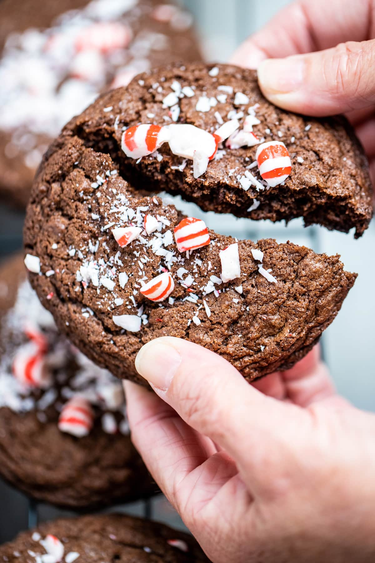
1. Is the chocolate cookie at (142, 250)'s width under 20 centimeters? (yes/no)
yes
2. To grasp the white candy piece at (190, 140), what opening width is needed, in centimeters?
approximately 0.9 centimeters
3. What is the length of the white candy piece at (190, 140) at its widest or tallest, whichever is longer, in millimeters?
approximately 15 millimeters
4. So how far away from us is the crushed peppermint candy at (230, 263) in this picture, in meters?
approximately 0.184 meters
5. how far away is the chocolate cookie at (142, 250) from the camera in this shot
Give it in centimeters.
approximately 18.8 centimeters
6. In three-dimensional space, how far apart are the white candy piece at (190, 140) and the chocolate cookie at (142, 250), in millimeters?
approximately 33 millimeters
